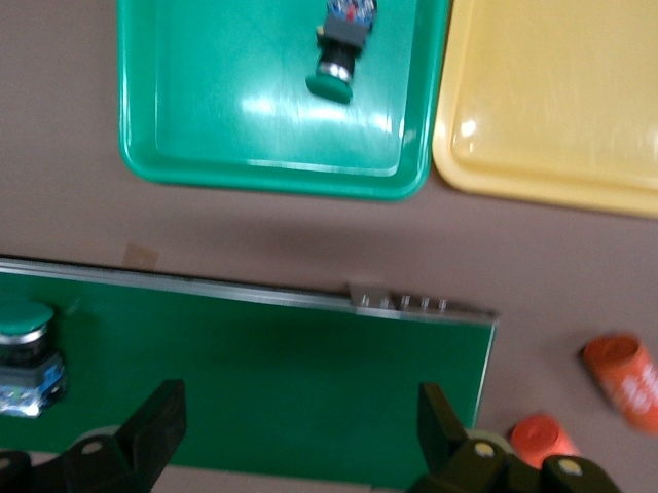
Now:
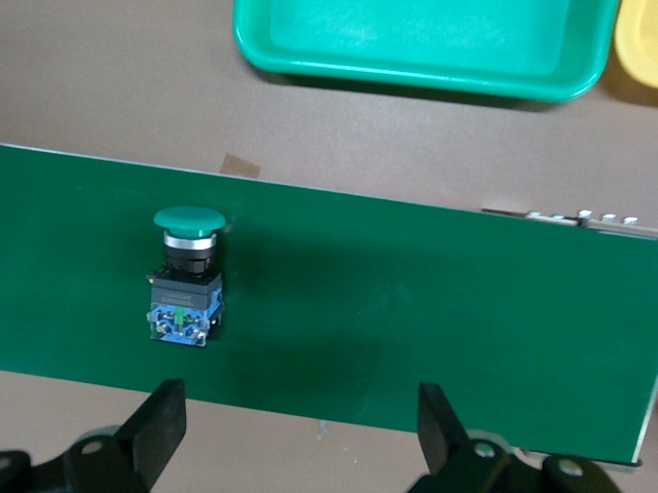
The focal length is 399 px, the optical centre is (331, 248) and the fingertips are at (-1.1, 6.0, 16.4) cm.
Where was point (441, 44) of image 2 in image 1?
[301, 152]
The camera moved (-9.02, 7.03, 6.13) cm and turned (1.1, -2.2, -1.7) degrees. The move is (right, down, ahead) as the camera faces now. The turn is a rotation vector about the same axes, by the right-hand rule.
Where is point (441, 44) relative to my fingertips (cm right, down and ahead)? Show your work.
Match in image 1: (301, 152)
Lens distortion: small
Corrected for the turn = (301, 152) rotated by (-1.1, 2.2, 1.7) degrees = (319, 160)
Disparity in x = 319 - 441 = -122 px
Pixels from centre = 319 - 331 = -12 px
Depth = (focal length * move right - pixels from centre * move ahead) / disparity = (399 * (-9.02) - (-12) * 6.13) / (-122) = (-3598.98 - (-73.56)) / (-122) = -3525.42 / (-122) = 28.9 cm
Right of the camera = (x - centre x) * depth / focal length = (441 - 331) * 28.9 / 399 = 8.0 cm
Down from the camera = (y - centre y) * depth / focal length = (44 - 248) * 28.9 / 399 = -14.8 cm
Offset = (right, down, depth) - fingertips = (8.0, -14.8, 28.9) - (-1.1, 6.0, 16.4) = (9.1, -20.8, 12.5) cm
Between the fingers? no
